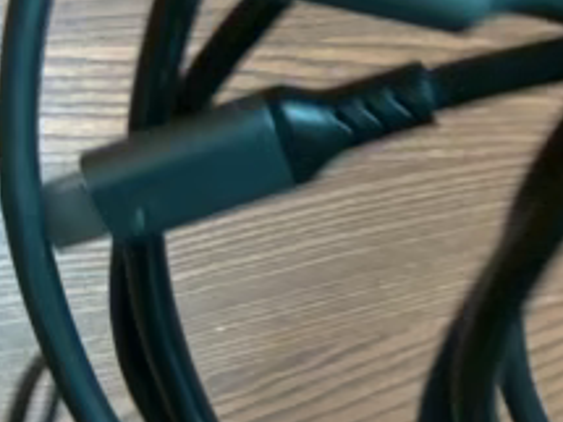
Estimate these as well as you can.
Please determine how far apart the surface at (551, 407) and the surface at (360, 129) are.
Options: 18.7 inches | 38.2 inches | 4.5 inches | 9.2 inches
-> 18.7 inches
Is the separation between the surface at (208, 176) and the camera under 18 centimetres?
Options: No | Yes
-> Yes
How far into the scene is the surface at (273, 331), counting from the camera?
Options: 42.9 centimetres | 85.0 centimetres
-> 42.9 centimetres
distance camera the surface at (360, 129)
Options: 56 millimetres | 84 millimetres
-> 84 millimetres
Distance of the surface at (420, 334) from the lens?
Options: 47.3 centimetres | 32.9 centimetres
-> 47.3 centimetres
